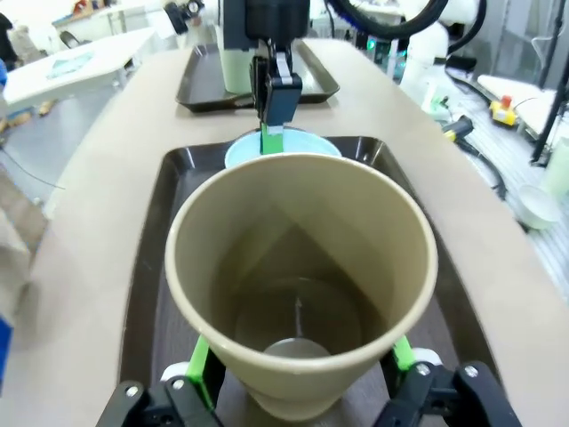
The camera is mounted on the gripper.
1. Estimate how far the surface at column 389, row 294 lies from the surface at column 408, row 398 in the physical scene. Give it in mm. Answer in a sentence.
The distance of the surface at column 408, row 398 from the surface at column 389, row 294 is about 49mm.
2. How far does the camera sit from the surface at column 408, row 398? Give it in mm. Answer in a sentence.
The z-distance from the camera to the surface at column 408, row 398 is 79mm.
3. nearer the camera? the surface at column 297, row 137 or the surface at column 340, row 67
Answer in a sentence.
Of the surface at column 297, row 137 and the surface at column 340, row 67, the camera is closer to the surface at column 297, row 137.
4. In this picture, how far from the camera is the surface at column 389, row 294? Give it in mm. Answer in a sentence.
The range from the camera to the surface at column 389, row 294 is 122mm.
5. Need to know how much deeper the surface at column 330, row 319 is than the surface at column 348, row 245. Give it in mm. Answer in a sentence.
With the surface at column 348, row 245 set to zero depth, the surface at column 330, row 319 sits at 27mm.
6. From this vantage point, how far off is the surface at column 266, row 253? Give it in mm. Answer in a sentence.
The depth of the surface at column 266, row 253 is 154mm.
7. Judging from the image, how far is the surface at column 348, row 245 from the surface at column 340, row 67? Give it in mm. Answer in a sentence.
The direct distance between the surface at column 348, row 245 and the surface at column 340, row 67 works out to 664mm.
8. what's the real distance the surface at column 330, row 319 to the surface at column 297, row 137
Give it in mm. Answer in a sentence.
Measured in 3D, the distance from the surface at column 330, row 319 to the surface at column 297, row 137 is 225mm.
